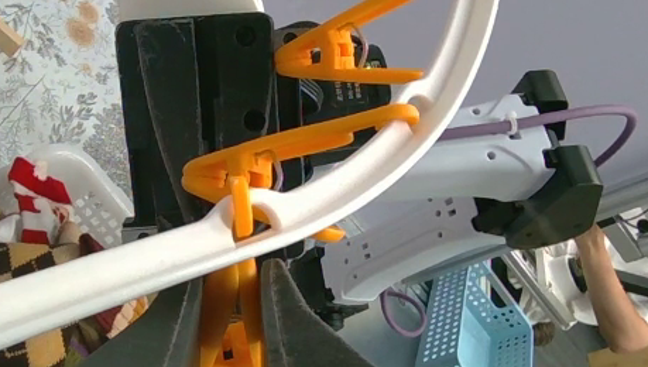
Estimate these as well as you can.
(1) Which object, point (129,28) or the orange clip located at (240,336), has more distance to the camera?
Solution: Point (129,28)
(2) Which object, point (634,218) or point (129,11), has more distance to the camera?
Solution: Point (634,218)
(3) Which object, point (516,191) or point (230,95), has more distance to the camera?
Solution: Point (516,191)
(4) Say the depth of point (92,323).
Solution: ~39.1 cm
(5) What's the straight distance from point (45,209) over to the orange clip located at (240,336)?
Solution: ~33.6 cm
